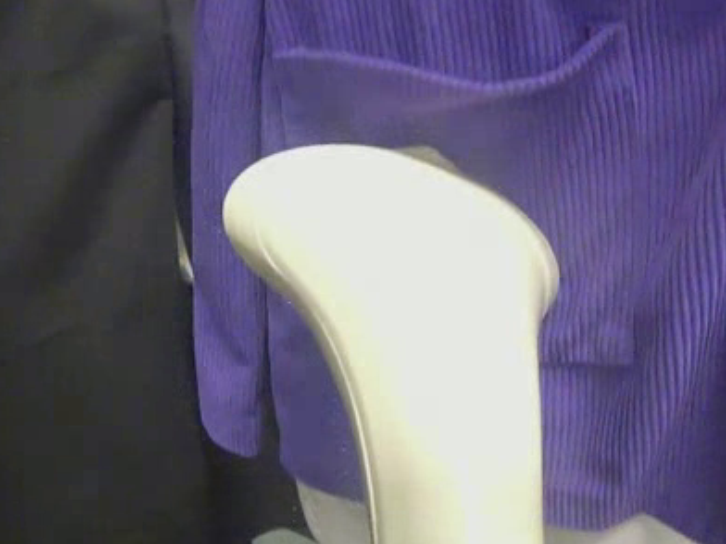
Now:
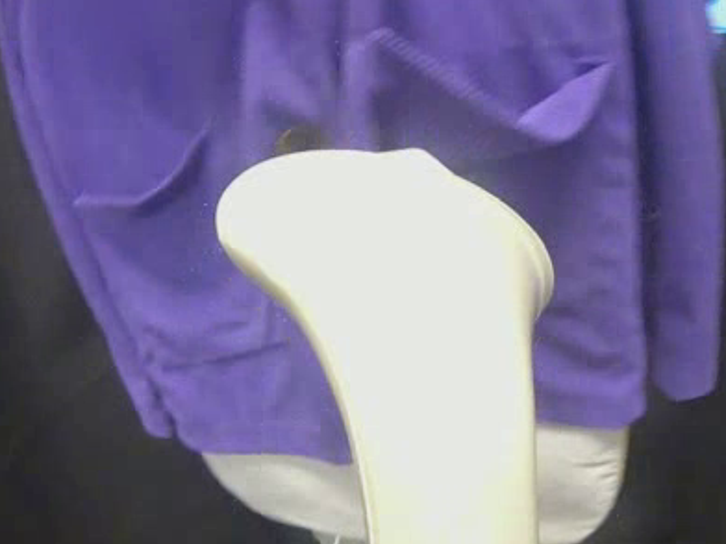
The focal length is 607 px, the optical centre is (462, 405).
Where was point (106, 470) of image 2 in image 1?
[46, 443]
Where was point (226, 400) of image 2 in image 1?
hidden
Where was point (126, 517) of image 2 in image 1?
[59, 502]
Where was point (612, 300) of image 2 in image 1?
out of view
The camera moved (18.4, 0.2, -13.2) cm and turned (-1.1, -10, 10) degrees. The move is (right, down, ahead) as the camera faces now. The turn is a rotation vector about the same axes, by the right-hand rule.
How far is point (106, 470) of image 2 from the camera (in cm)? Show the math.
Match in image 1: (46, 443)
Lens distortion: too large to triangulate
Depth by eye ≈ 87.4 cm
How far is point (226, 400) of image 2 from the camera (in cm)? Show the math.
Match in image 1: hidden, so can't triangulate
Depth by eye ≈ 35.9 cm
